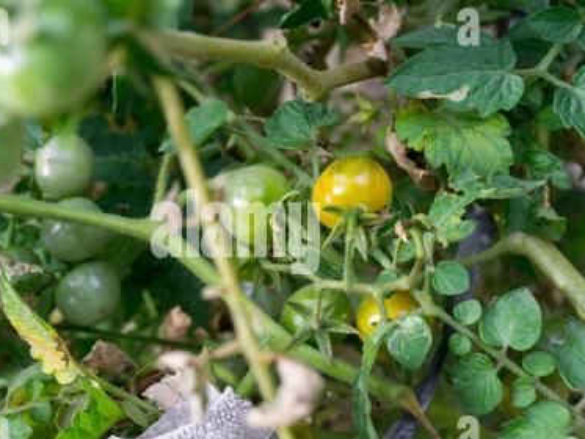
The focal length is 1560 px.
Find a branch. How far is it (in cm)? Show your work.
Location: (264, 58)
Opposite edges: (145, 36), (383, 74)
Size in the image = √((383 − 145)² + (74 − 36)²) = 241 px
True size ≈ 8.1 cm
Depth = focal length × true size ÷ size in the image = 1560 × 8.1 ÷ 241 = 52.4 cm
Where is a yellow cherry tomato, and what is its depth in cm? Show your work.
Location: (352, 187)
Opposite edges: (312, 199), (388, 176)
Size in the image = √((388 − 312)² + (199 − 176)²) = 79 px
True size ≈ 3.0 cm
Depth = focal length × true size ÷ size in the image = 1560 × 3.0 ÷ 79 = 59.2 cm
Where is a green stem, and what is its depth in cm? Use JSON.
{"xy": [220, 253], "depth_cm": 40.8}
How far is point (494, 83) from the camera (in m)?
0.586
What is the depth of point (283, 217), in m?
0.578
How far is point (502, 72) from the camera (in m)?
0.589
